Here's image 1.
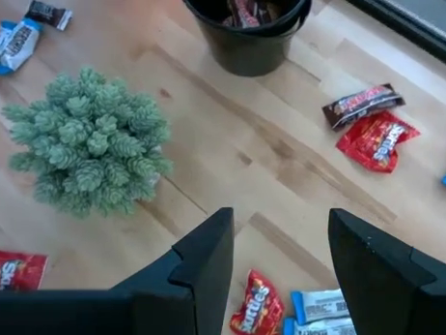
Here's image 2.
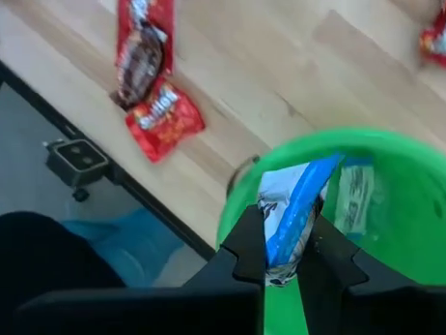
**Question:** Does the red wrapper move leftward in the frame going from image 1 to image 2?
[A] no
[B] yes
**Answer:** [B]

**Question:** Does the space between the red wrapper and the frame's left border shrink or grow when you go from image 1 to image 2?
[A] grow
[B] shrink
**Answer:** [B]

